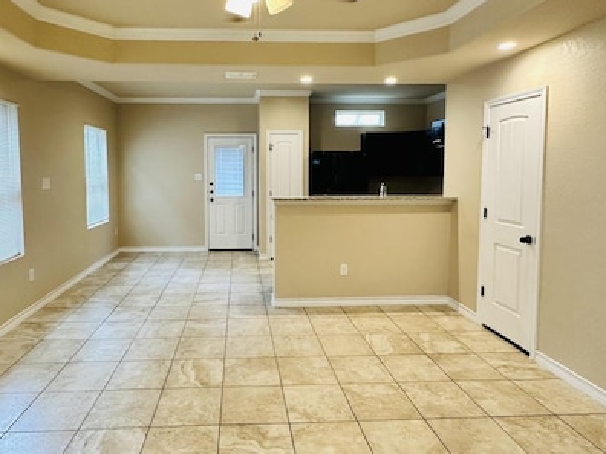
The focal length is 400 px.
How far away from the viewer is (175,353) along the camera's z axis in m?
2.99

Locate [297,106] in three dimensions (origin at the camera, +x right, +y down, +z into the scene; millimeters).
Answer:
(-116, -1847, 5880)

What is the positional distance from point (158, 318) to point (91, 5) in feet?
8.86

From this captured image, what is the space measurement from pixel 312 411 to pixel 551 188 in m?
2.18

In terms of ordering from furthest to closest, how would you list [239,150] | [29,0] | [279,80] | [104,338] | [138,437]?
[239,150], [279,80], [104,338], [29,0], [138,437]

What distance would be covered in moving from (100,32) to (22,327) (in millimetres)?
2660

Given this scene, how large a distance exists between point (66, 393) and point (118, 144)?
4.69 meters

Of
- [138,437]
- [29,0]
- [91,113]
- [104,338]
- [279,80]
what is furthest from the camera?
[91,113]

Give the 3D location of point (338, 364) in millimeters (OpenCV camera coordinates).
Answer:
(229, 967, 2975)

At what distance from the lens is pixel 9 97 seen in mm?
3140

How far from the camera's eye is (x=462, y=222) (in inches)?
161

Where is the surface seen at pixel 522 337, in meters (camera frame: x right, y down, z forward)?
(1.62, 0.81, 3.31)

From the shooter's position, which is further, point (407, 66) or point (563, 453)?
point (407, 66)

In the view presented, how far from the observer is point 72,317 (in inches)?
142

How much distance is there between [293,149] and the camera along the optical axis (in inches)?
236

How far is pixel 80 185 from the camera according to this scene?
15.5ft

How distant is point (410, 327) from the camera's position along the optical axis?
3.72m

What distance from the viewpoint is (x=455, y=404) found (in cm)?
257

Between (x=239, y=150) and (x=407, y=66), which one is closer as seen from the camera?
(x=407, y=66)

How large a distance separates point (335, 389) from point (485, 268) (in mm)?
1877

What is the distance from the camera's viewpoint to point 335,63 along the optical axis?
11.4 ft

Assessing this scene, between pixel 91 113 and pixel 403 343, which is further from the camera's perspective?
pixel 91 113

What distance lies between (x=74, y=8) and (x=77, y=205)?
105 inches
